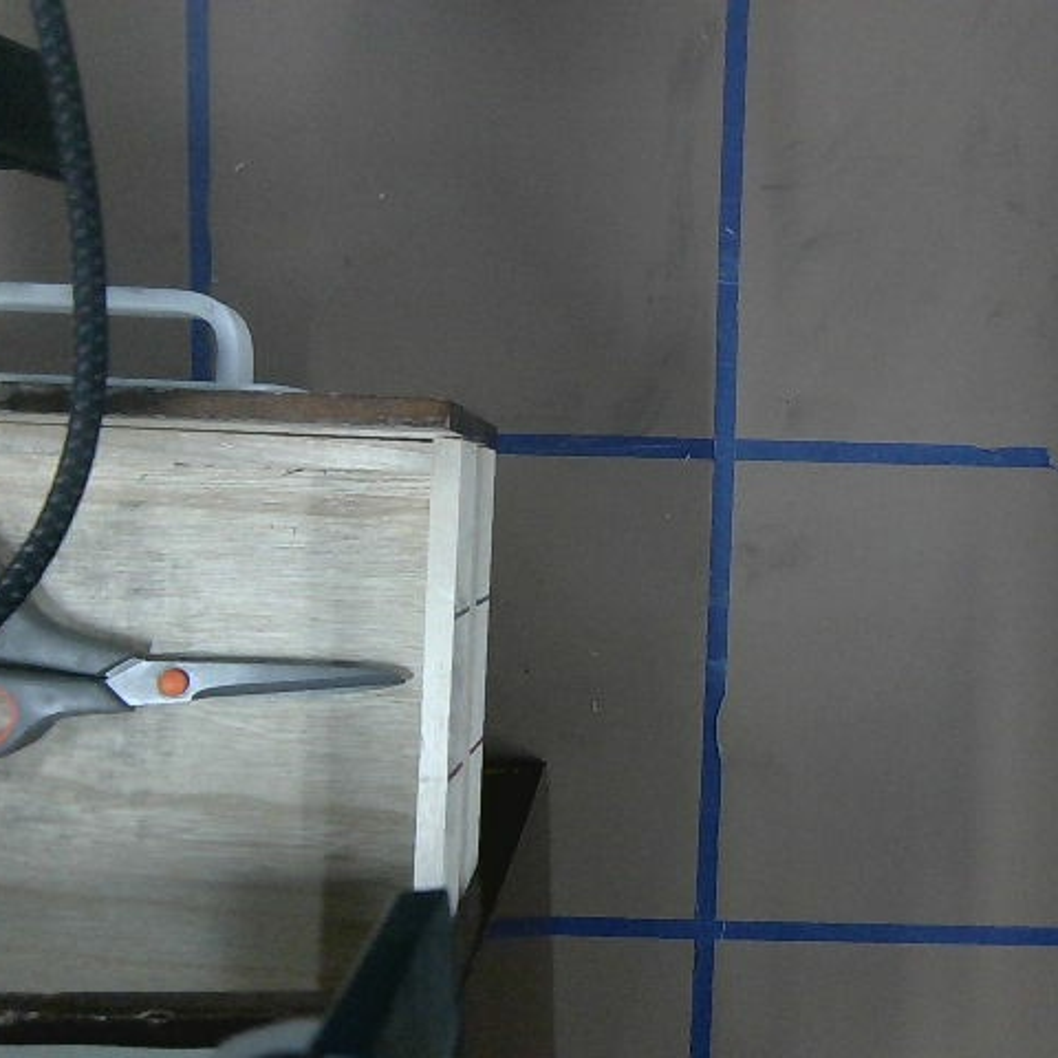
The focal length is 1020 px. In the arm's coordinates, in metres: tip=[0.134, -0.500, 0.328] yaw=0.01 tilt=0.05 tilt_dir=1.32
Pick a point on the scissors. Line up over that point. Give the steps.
Scissors: at (42, 673)
Spot straight below the gripper: (704, 615)
Error right in the image ≈ -0.235 m
Error up in the image ≈ 0.003 m
Image right, in the arm's axes = (cos(yaw), sin(yaw)) = (cos(0.01), sin(0.01)) = (1.000, 0.010)
Image up, in the arm's axes = (-sin(yaw), cos(yaw)) = (-0.010, 1.000)
Move = error right × image right + error up × image up = -0.235 × (1.000, 0.010) + 0.003 × (-0.010, 1.000) = (-0.235, 0.001) m
Target = tip + move = (0.134, -0.500) + (-0.235, 0.001) = (-0.101, -0.499) m
Length of the move = √((-0.235)² + 0.001²) = 0.235 m
Lined up before moving (within 0.02 m)? 0.235 ≥ 0.02, so no
